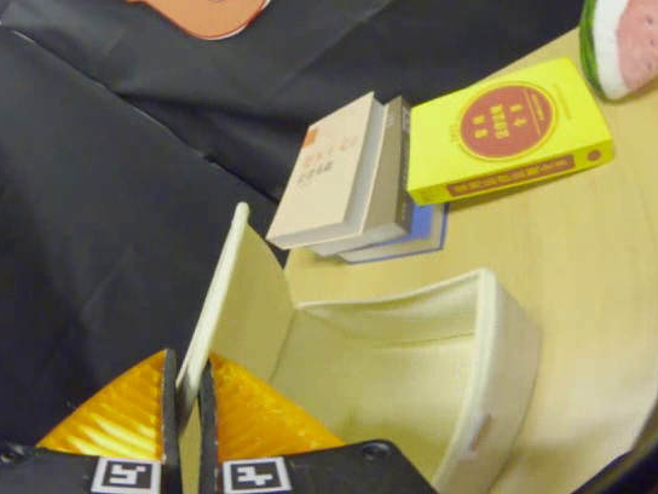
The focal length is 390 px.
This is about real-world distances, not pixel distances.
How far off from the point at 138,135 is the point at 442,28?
0.80 meters

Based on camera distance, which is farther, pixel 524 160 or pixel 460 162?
pixel 460 162

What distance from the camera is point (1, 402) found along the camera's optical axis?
2.070 feet

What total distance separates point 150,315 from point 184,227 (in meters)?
0.28

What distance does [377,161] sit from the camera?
0.54 meters

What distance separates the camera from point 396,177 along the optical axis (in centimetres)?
53.3

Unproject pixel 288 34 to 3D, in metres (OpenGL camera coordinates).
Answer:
(-0.054, 0.488, -0.683)

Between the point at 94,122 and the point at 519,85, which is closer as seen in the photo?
the point at 519,85

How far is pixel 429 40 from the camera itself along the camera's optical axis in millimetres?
643

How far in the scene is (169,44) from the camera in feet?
2.41

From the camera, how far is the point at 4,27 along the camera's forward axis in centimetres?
66.0

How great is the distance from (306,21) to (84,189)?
70.3cm

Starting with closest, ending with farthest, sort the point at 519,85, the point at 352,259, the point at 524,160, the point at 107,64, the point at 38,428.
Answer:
the point at 524,160
the point at 519,85
the point at 352,259
the point at 38,428
the point at 107,64

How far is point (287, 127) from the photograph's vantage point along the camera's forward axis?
0.90m

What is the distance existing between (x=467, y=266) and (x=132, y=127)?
889 mm

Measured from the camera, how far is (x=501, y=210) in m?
0.47

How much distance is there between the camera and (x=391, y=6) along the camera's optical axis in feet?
1.95

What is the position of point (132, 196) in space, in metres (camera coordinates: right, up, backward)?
(-0.490, 0.138, -0.885)

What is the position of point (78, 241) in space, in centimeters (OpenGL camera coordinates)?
(-59.9, -0.4, -80.8)

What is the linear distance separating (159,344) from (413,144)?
2.646 feet

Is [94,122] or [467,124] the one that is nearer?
[467,124]

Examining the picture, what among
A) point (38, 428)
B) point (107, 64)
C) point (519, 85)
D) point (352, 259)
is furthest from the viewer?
point (107, 64)

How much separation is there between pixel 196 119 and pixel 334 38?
1.480 feet
